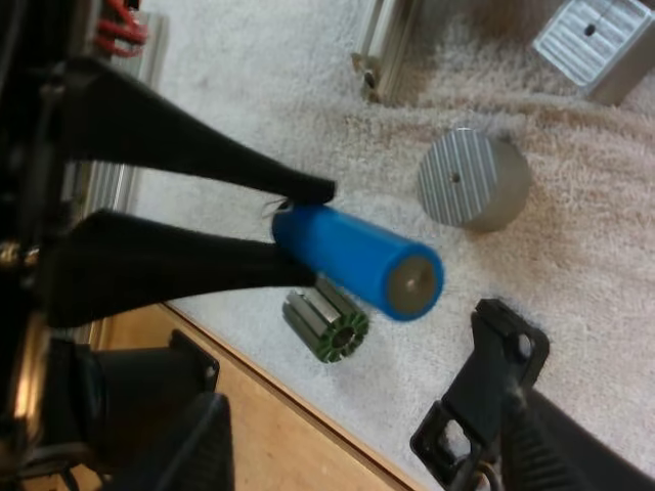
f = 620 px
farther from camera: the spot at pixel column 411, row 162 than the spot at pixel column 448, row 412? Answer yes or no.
yes
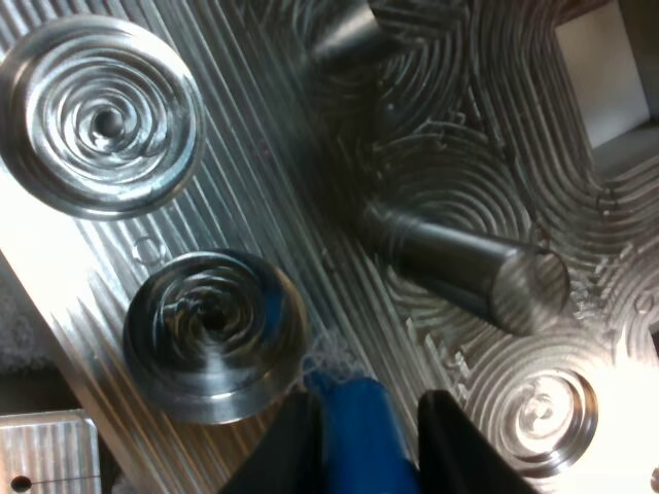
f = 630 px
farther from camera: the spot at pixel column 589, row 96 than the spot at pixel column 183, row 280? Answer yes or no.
yes
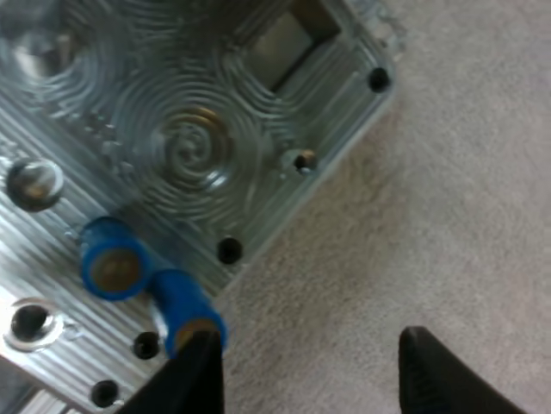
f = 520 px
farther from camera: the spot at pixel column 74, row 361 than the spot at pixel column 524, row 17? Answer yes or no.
no
